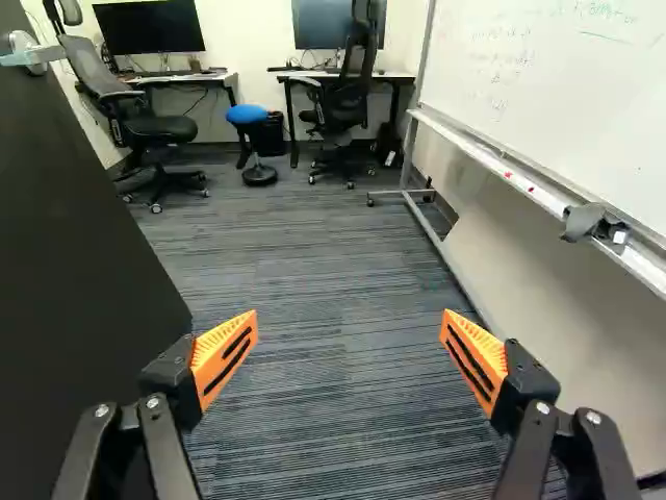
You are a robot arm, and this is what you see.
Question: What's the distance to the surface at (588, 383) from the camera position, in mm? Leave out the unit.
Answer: 733

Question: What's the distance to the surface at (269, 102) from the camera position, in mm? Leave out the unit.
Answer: 2677

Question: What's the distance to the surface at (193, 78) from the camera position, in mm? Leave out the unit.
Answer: 2023

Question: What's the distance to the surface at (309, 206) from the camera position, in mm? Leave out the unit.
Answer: 1977

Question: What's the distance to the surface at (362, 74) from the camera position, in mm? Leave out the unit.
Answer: 1776

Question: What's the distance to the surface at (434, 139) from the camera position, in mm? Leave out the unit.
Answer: 1975

